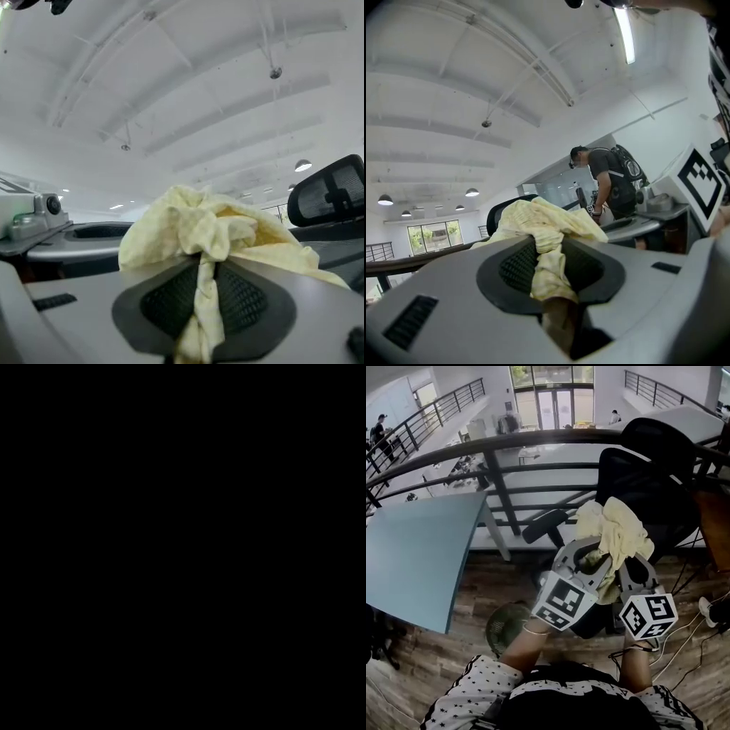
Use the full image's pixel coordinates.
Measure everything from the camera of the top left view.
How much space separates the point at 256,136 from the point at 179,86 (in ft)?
9.05

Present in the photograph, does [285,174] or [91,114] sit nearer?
[91,114]

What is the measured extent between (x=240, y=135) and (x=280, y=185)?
3.50 meters

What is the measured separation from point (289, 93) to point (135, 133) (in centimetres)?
387.4

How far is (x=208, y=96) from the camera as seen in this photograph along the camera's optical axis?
2.73 metres

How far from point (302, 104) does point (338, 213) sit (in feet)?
12.80

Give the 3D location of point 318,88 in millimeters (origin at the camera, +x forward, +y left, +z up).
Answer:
(1963, -2965, 2189)

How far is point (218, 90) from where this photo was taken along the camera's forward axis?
2557 mm

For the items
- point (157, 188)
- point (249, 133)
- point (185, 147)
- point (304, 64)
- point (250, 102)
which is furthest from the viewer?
point (157, 188)

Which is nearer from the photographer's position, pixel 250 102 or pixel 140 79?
pixel 140 79

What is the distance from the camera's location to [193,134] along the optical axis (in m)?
3.78

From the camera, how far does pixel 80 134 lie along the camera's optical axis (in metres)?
3.16

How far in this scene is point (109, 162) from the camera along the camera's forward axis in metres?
3.74

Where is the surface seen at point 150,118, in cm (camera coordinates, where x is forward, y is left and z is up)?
(324.4, 75.8, 147.9)

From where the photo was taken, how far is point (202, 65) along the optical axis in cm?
202.3

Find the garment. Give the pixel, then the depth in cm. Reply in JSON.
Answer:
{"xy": [205, 227], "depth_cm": 10.2}

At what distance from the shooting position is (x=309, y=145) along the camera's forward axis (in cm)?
366.7

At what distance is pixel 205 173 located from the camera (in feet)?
18.29
